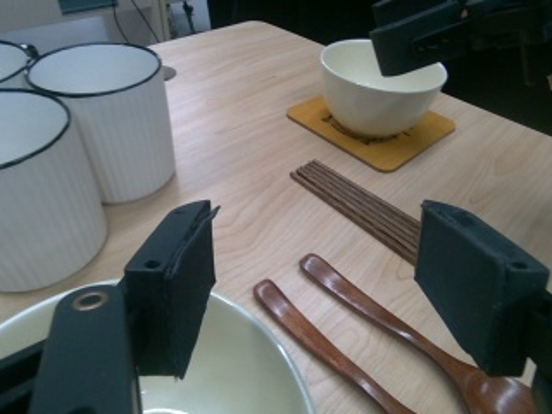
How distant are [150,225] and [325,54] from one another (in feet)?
0.76

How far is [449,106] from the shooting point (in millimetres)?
449

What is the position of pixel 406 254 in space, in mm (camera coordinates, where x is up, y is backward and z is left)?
(-34, -269, -94)

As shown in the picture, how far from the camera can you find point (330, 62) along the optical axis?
37.9 cm

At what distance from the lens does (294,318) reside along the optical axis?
0.23 meters

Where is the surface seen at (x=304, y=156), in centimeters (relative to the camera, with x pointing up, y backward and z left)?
(4.8, -35.5, -2.7)

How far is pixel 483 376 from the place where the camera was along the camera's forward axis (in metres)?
0.20

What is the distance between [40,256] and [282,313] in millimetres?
144

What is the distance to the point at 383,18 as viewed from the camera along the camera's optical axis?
236 millimetres

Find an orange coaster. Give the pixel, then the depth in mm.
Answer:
(380, 144), 372 mm

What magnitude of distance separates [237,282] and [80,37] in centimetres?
217.6

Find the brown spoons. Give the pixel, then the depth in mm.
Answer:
(359, 299), 238 mm

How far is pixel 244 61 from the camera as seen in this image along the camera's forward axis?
1.663ft

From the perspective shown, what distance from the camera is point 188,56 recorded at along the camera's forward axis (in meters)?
0.51

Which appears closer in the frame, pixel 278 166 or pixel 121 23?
pixel 278 166

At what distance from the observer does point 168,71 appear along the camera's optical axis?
1.546 ft

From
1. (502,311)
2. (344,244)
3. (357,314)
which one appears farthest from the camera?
(344,244)

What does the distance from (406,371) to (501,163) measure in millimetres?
255

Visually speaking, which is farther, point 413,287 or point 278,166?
point 278,166
